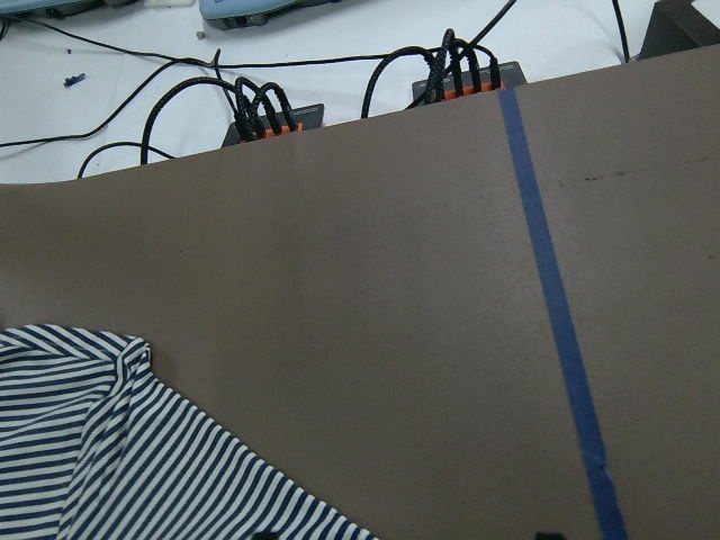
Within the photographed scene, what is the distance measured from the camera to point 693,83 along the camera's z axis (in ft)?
0.990

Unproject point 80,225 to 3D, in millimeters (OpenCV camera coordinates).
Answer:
(-196, -30, 362)

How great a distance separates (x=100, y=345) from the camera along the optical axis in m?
0.308

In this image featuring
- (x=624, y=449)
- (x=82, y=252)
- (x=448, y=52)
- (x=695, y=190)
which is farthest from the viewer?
(x=448, y=52)

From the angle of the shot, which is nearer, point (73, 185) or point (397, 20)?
point (73, 185)

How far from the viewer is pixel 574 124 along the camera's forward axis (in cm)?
30.7

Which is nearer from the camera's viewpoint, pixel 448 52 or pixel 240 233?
pixel 240 233

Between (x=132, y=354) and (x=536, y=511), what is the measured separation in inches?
8.91

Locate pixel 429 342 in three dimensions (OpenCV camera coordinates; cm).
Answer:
(3.5, 3.8, 26.9)

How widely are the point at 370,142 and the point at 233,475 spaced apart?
0.695ft

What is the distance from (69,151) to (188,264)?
34.3cm

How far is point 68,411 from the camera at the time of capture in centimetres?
29.4

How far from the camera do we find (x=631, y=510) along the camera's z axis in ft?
0.711

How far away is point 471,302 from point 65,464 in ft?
0.781

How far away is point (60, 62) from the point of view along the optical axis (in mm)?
637

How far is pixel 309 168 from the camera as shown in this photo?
338 mm

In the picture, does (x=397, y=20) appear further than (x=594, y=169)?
Yes

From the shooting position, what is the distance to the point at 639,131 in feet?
0.970

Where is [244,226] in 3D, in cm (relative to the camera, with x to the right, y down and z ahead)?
(-7.4, -2.6, 32.9)

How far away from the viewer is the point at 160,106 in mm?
400

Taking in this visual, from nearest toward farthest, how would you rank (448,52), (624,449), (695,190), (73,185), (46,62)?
(624,449), (695,190), (73,185), (448,52), (46,62)

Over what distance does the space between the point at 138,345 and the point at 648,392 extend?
0.268 meters

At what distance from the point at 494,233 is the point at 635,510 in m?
0.146
